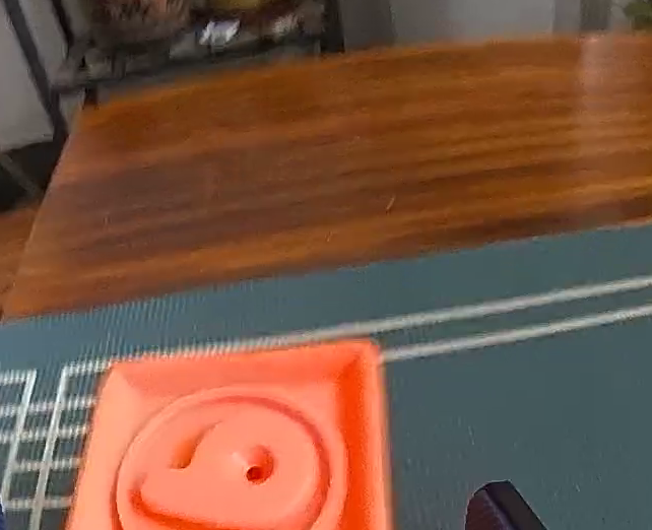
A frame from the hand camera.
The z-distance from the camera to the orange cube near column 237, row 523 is eighty-three millimetres.
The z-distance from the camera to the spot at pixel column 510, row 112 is two hundred sixty-nine millimetres.
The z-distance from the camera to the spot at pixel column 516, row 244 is one hundred ninety-nine millimetres.
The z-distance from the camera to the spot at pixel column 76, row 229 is two hundred thirty-seven millimetres.
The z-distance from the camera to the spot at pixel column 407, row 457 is one hundred forty-six millimetres.
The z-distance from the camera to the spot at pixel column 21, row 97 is one thousand four hundred fourteen millimetres.
